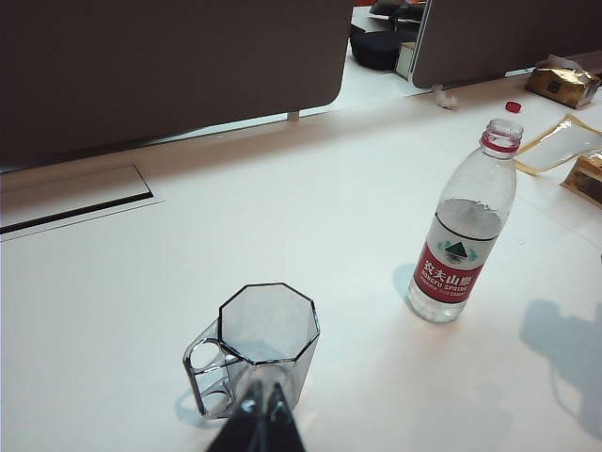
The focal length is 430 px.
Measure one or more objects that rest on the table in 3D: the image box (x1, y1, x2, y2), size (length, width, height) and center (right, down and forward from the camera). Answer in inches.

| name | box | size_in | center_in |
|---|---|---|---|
| clear glass mug | [182, 282, 320, 419] | [3.9, 3.0, 4.1] | [-1.6, 4.5, 14.3] |

